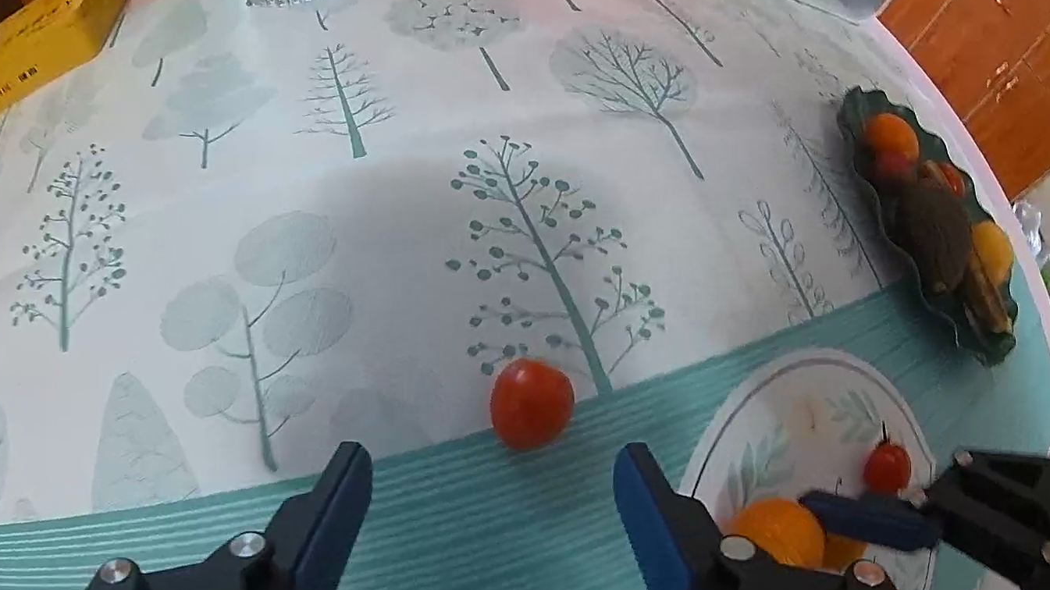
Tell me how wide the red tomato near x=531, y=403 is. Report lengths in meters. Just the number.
0.029

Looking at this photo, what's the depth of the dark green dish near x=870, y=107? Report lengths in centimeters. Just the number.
26.0

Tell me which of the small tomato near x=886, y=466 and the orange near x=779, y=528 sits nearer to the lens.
orange

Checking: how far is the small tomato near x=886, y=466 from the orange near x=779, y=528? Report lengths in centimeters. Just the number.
9.1

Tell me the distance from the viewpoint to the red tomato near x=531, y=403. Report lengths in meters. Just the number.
0.152

